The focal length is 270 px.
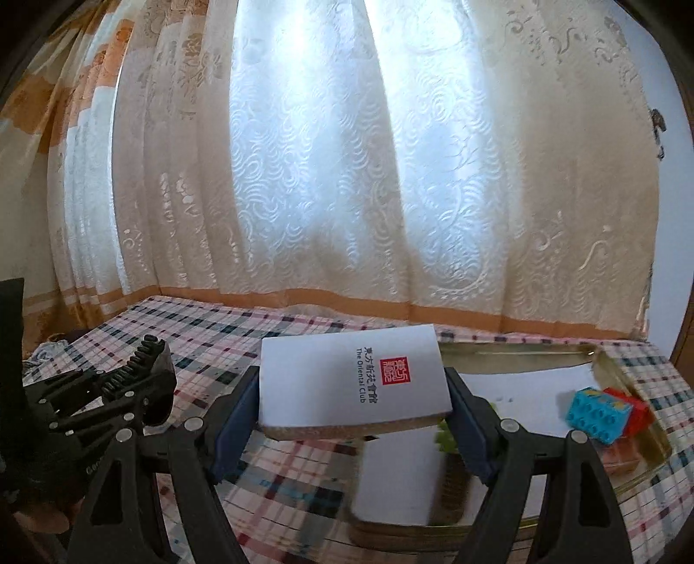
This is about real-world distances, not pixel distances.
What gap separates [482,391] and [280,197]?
1.305ft

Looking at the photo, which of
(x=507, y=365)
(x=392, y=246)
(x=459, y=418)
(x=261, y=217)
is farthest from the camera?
(x=261, y=217)

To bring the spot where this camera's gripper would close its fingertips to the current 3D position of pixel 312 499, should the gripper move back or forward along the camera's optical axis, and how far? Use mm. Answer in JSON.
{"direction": "forward", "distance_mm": 28}

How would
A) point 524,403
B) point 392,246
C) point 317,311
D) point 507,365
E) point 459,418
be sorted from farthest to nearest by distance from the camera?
point 317,311 > point 392,246 > point 507,365 > point 524,403 > point 459,418

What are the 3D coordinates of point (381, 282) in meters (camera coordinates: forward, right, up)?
(0.400, 0.047, 0.025)

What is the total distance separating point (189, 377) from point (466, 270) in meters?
0.40

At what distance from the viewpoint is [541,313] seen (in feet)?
1.12

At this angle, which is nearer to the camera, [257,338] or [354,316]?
[257,338]

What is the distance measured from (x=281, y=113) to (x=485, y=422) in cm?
47.1

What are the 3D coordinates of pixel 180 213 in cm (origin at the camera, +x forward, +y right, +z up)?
(44.5, -34.7, 17.6)

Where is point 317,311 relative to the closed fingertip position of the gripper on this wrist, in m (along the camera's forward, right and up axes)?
(0.323, -0.056, 0.015)

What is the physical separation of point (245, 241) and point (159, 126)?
0.36 metres

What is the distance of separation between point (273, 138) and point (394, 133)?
0.19m

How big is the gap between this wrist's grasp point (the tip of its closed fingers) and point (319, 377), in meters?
0.03

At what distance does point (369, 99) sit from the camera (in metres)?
0.28

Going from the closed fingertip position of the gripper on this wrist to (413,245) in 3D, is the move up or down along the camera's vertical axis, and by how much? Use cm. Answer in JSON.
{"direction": "up", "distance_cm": 11.3}

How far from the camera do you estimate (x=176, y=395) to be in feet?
0.82

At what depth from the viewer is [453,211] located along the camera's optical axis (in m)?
0.32

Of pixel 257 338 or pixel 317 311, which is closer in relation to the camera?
pixel 257 338

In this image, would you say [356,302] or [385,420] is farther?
[356,302]

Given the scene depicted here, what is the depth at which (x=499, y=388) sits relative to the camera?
0.809 feet

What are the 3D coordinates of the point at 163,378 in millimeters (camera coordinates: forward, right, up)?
(153, -136, -58)

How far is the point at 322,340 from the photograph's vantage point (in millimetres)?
111

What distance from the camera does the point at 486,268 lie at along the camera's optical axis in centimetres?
33.9

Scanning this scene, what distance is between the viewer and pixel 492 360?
0.27 m

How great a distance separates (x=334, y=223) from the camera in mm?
392

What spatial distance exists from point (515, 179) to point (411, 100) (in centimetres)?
17.7
